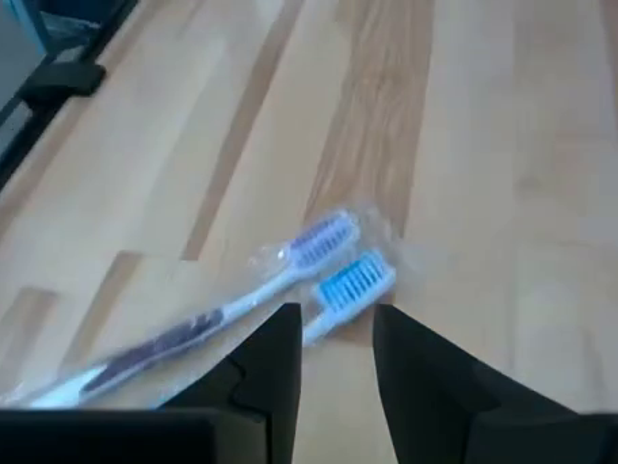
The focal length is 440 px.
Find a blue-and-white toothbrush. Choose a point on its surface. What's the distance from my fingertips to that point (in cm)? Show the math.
Where the fingertips would meet: at (339, 320), depth ≈ 10.9 cm
Blue-and-white toothbrush: at (357, 285), depth ≈ 17.2 cm
Forward = object depth - fingertip depth = 17.2 - 10.9 = 6.3 cm
Right of the fingertips ≈ 1.3 cm
Down from the fingertips ≈ -0.3 cm
Straight-line distance = √(forward² + right² + down²) = √(6.3² + 1.3² + (-0.3)²) = 6.4 cm
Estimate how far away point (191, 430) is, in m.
0.035
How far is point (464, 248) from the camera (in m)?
0.179
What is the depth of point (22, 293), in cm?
21.1
